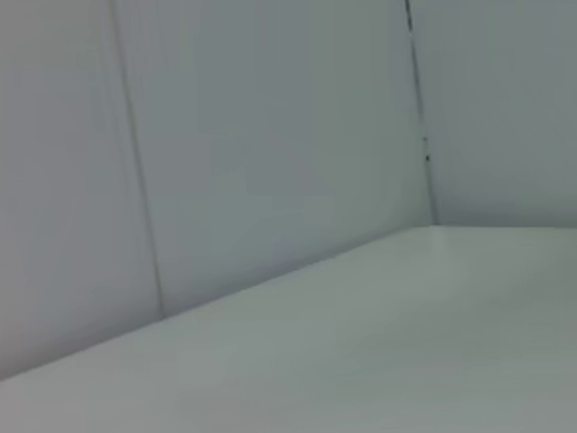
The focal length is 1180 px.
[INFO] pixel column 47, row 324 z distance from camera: 102.9 centimeters
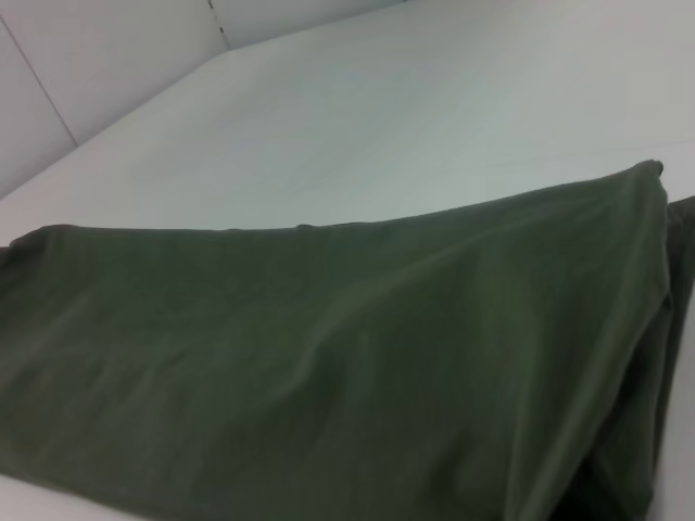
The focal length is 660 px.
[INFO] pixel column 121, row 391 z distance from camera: 36.3 centimeters
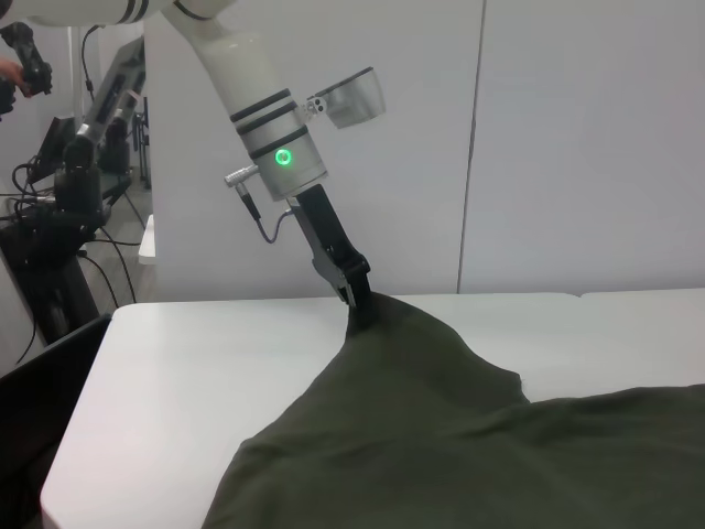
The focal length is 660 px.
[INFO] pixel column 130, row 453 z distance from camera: 50.3 centimeters
